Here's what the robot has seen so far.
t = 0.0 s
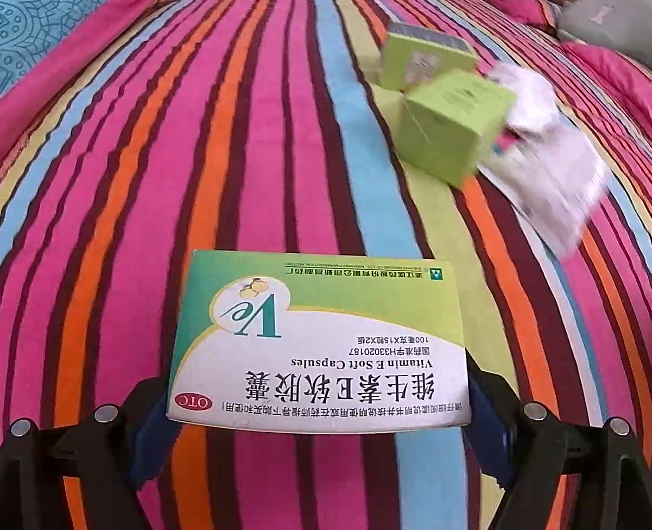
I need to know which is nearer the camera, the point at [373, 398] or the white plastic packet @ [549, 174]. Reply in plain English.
The point at [373, 398] is nearer.

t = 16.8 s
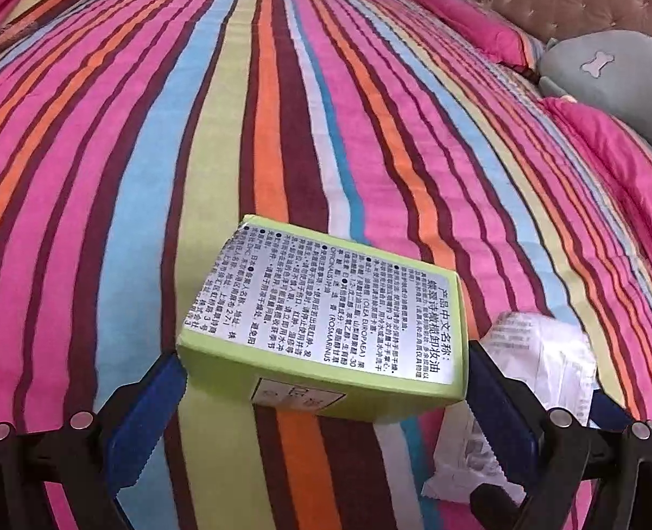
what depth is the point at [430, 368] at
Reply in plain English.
Roughly 0.096 m.

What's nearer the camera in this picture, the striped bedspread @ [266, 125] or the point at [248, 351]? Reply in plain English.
The point at [248, 351], I think.

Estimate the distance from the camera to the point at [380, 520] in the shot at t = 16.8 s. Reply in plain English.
Approximately 0.107 m.

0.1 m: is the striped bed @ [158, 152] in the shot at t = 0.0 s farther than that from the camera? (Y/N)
Y

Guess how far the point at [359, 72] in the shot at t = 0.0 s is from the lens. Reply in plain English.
About 0.289 m from the camera.

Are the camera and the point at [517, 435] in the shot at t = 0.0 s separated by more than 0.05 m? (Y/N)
Y

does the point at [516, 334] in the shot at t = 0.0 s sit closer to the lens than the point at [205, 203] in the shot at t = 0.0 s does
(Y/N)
Y

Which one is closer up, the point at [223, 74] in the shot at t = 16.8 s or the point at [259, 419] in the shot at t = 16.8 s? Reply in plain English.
The point at [259, 419] in the shot at t = 16.8 s sits closer.

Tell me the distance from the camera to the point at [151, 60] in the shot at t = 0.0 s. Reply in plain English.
Maybe 0.296 m.

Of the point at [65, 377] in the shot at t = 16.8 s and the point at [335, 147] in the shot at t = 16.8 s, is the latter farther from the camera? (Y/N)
Y

